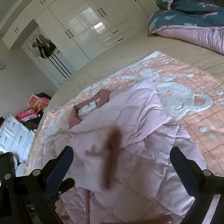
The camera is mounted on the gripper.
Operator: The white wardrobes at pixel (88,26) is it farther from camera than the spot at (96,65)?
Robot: yes
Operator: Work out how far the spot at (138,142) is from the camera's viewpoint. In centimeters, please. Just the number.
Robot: 26.5
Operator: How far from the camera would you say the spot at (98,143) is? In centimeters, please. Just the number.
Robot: 27.1
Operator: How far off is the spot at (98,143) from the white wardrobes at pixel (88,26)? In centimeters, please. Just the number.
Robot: 252.9
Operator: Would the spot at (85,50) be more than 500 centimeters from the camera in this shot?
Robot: no
